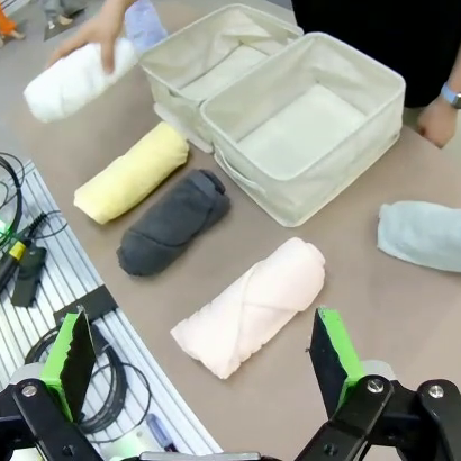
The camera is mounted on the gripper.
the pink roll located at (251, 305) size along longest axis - 22 centimeters
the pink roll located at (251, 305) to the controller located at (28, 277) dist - 61 centimeters
